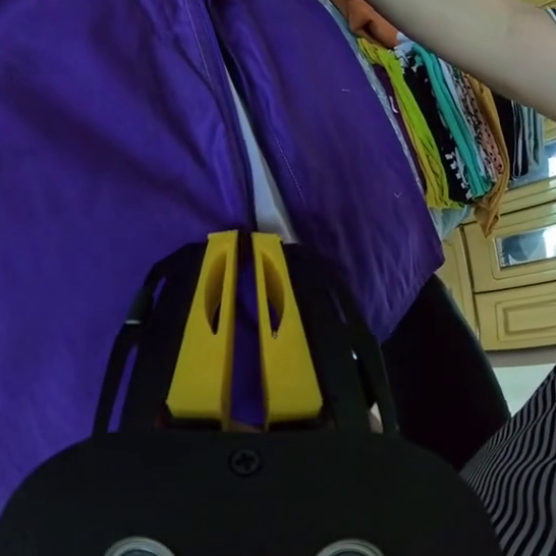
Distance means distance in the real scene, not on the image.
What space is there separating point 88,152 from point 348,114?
1.097 feet

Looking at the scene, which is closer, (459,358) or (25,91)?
(25,91)

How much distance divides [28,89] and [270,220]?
18.8 cm

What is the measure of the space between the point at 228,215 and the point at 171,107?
8.8 centimetres

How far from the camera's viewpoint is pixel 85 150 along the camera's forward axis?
0.420 feet

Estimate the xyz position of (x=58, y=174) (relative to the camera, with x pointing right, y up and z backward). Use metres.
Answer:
(-0.117, 0.053, -0.117)

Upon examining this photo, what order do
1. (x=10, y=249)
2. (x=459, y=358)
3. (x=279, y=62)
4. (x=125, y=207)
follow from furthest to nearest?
(x=459, y=358)
(x=279, y=62)
(x=125, y=207)
(x=10, y=249)

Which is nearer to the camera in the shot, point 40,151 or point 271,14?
point 40,151

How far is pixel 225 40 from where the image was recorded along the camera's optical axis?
0.204m

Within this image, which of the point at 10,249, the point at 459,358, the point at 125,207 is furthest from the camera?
the point at 459,358

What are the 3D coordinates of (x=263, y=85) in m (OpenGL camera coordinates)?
(-0.010, 0.178, -0.226)

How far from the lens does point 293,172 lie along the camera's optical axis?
0.240 m

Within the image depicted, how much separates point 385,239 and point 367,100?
0.789ft

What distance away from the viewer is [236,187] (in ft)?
0.626

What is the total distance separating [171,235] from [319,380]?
0.413ft

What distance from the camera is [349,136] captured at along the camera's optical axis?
1.091 ft

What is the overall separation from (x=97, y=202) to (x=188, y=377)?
119 millimetres

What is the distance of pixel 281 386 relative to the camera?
0.235ft

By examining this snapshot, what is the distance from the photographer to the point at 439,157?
0.504 metres

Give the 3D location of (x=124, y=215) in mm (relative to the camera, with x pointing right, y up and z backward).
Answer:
(-86, 34, -143)

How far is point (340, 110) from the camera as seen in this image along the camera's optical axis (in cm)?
32.9

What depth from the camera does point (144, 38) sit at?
0.152 m

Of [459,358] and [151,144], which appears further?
[459,358]
